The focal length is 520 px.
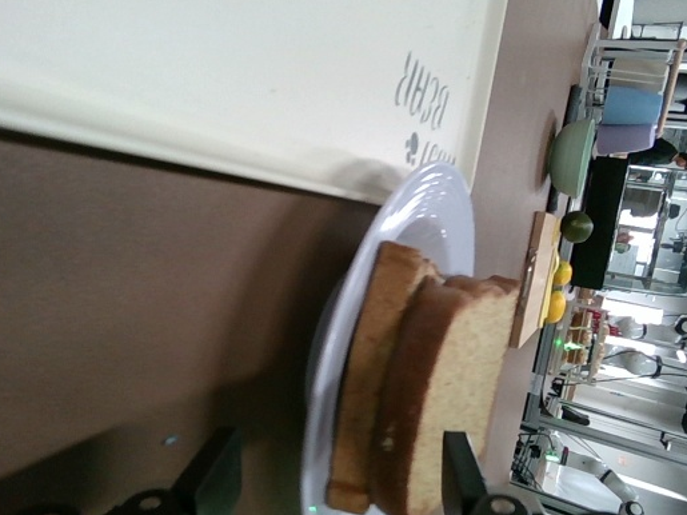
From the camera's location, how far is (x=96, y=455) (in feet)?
0.460

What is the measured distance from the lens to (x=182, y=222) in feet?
0.503

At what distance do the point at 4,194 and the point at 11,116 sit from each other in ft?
0.051

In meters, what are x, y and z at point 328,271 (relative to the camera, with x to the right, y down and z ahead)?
(-0.006, 0.007, 0.236)

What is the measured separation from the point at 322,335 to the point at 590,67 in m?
1.032

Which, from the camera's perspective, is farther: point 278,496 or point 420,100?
point 420,100

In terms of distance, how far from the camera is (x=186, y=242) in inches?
6.15

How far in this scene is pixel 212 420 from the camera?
181mm

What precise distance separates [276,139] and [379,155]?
0.289ft

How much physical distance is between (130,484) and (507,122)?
18.71 inches

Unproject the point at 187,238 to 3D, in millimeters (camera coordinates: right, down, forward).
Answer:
(-46, -6, 156)

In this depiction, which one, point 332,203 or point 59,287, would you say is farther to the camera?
point 332,203

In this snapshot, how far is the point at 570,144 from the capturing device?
2.694 ft

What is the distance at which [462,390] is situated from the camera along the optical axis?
0.224m

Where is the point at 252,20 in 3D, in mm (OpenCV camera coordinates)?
(-28, -73, 164)

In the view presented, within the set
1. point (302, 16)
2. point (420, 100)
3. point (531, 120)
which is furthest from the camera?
point (531, 120)

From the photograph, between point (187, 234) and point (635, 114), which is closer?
point (187, 234)

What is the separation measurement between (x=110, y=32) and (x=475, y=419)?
22.4cm

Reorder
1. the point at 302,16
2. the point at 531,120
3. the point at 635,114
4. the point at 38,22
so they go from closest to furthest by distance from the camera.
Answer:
the point at 38,22 < the point at 302,16 < the point at 531,120 < the point at 635,114

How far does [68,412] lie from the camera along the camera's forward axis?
0.131 m

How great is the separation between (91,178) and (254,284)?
0.074 meters

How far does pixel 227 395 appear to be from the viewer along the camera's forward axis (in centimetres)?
18.6

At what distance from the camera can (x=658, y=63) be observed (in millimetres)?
1011
